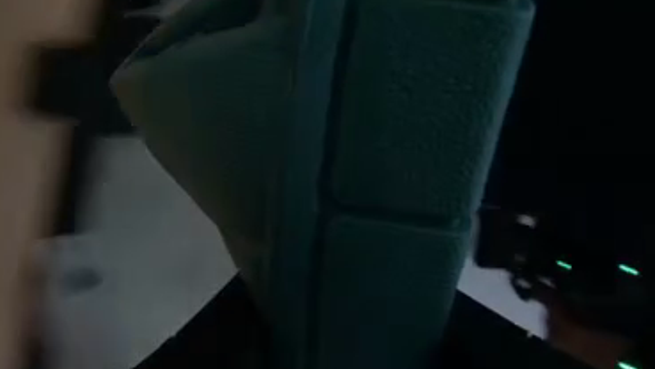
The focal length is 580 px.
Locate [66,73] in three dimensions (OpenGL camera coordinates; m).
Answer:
(-0.099, 0.042, -0.210)

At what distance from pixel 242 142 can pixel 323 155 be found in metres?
0.01

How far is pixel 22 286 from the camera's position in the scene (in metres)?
0.22

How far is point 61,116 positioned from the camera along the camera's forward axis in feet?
0.70

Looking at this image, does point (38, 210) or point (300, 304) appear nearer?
point (300, 304)

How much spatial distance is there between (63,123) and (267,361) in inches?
6.73

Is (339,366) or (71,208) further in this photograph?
(71,208)

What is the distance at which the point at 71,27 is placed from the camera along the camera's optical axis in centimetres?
20.7

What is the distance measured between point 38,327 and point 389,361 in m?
0.20

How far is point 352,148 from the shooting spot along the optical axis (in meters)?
0.07

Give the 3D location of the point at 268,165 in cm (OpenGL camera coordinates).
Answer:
(-0.8, 0.3, -7.7)

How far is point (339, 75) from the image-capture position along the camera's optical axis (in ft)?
0.21

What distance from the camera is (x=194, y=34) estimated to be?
0.08 metres

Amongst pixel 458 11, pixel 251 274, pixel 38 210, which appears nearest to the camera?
pixel 458 11

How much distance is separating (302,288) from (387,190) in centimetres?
1.7

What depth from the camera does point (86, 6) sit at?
21.1cm

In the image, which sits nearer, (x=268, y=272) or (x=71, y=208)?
(x=268, y=272)

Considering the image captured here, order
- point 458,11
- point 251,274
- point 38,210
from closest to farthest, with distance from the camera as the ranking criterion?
point 458,11 < point 251,274 < point 38,210

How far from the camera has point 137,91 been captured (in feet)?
0.27

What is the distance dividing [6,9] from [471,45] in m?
0.18

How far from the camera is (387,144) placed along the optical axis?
6.7 centimetres

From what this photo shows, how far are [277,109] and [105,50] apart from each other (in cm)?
17.7

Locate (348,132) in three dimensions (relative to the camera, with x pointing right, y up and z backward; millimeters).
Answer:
(2, 6, -67)
